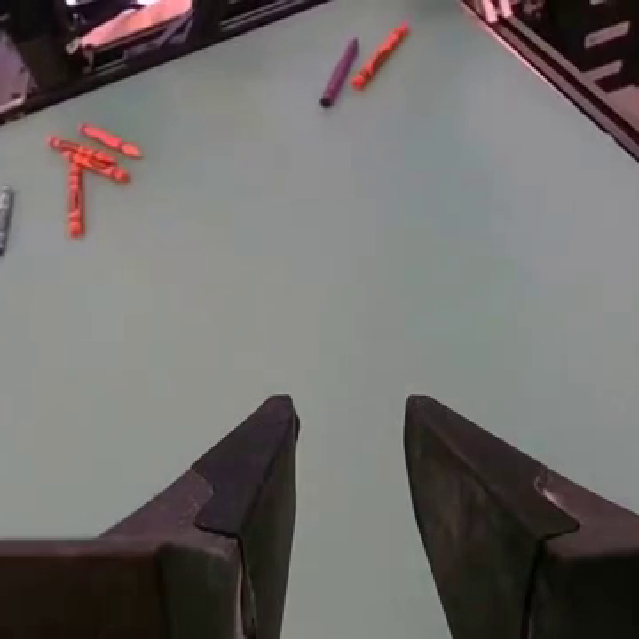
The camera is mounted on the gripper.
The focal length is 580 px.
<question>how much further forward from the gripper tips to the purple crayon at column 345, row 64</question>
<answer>around 402 millimeters</answer>
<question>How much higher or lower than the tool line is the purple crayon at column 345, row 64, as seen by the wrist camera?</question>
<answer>94 millimeters up</answer>
